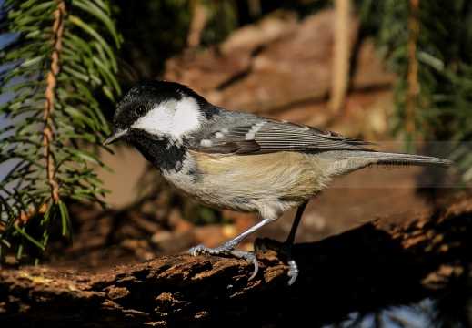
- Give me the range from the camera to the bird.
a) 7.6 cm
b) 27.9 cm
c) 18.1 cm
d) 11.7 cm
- b) 27.9 cm
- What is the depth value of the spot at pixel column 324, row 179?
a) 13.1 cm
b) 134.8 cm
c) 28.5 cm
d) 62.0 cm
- c) 28.5 cm
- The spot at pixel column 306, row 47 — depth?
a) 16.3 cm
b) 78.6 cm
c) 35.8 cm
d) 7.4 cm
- c) 35.8 cm
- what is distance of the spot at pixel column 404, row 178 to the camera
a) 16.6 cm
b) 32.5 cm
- b) 32.5 cm
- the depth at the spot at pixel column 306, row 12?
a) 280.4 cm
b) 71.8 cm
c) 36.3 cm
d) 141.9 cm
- c) 36.3 cm
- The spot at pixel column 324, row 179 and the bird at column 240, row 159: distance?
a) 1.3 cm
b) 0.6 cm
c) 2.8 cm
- c) 2.8 cm
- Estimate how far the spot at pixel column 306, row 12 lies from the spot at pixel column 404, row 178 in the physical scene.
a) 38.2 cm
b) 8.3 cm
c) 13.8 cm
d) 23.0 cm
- b) 8.3 cm
